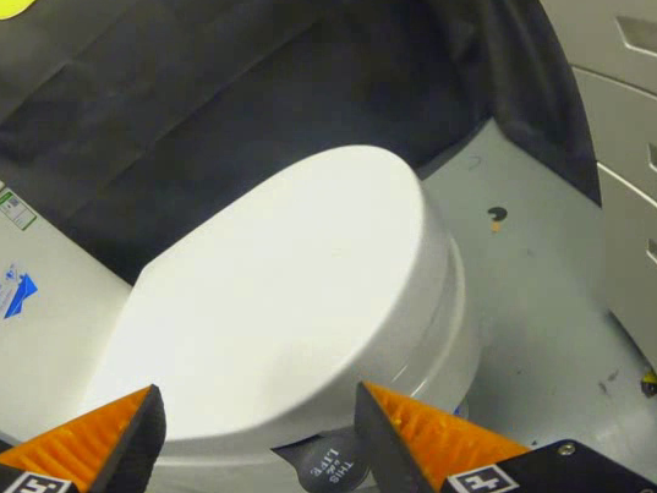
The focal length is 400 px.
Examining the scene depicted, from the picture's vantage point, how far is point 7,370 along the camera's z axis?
327 mm

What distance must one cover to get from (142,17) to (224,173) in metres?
0.552

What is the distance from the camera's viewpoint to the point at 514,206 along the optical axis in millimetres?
797

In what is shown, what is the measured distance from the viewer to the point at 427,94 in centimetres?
106.0

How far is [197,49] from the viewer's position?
0.870 metres

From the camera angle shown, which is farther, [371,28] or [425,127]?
[425,127]

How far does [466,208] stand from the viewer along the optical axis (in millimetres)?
866

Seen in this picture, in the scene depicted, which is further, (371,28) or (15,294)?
(371,28)

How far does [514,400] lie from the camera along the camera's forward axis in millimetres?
505

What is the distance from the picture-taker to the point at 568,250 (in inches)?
25.41

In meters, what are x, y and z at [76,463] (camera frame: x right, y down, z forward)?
(-0.067, 0.073, 0.081)

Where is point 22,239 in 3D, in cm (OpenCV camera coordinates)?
(-41.6, -0.6, 43.5)

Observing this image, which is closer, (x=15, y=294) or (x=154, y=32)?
(x=15, y=294)

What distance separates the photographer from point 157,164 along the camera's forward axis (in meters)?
1.014

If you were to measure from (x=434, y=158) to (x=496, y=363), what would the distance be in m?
0.766

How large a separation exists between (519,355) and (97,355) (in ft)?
1.987

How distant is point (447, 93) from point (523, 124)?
0.251 meters

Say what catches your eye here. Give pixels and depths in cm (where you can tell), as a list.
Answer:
- toilet lid [284,283]
- dark round cap [330,465]
- pale grey floor [548,306]: 59.1 cm
- white toilet [437,344]
